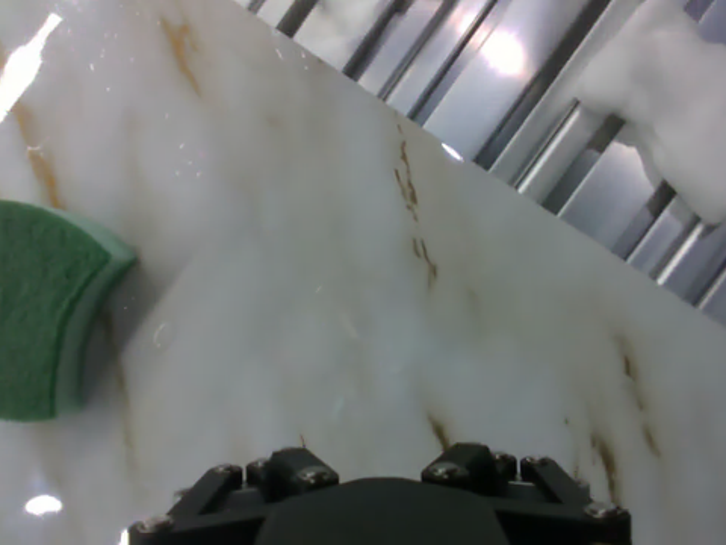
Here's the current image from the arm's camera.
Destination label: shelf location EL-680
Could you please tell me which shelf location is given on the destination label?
EL-680
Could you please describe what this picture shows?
A black gripper is over a glossy white marble-patterned surface with brown veins, with a green sponge-like pad on the left and metal bars with something white and soft-looking on them at the upper right.
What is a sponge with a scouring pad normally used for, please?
It is normally used for scrubbing and cleaning dishes or surfaces.
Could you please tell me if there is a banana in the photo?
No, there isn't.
Estimate how far from the lens point (673,132) is.
Approx. 30.4 centimeters.
